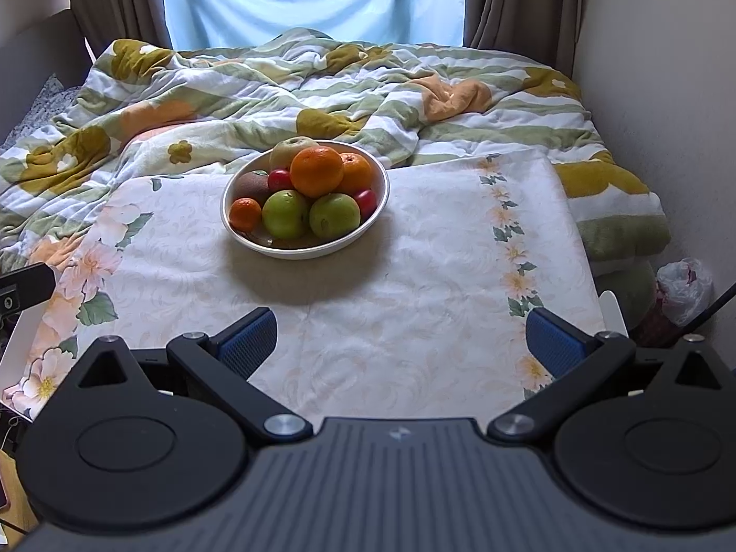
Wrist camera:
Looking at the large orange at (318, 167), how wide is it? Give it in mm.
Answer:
58 millimeters
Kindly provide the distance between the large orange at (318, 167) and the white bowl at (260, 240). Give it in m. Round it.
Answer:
0.10 meters
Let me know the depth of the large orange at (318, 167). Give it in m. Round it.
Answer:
0.40 meters
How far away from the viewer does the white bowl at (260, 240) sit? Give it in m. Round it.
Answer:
0.41 meters
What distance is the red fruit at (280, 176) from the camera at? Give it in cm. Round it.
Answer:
42 centimeters
